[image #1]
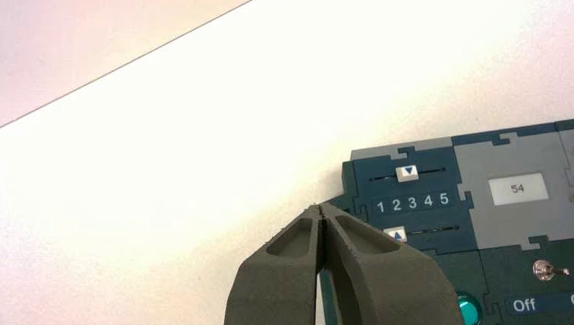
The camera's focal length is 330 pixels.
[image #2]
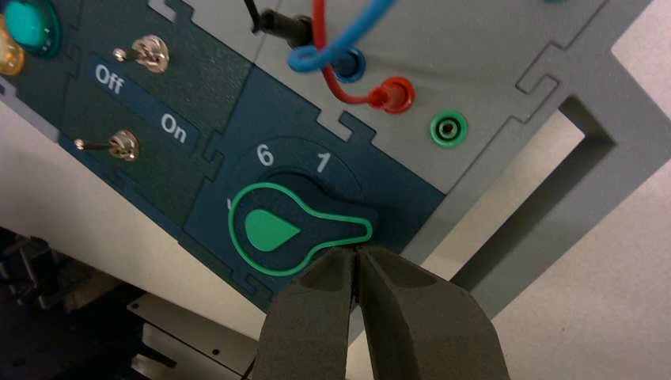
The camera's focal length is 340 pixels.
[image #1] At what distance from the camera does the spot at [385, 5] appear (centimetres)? 46 centimetres
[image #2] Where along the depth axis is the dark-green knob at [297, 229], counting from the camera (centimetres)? 14 centimetres
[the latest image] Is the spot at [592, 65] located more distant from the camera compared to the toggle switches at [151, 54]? no
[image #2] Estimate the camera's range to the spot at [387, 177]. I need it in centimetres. 14 centimetres
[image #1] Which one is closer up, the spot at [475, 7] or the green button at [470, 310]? the green button at [470, 310]
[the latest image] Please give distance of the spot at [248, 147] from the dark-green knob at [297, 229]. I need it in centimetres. 5 centimetres
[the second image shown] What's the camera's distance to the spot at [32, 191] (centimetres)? 37 centimetres
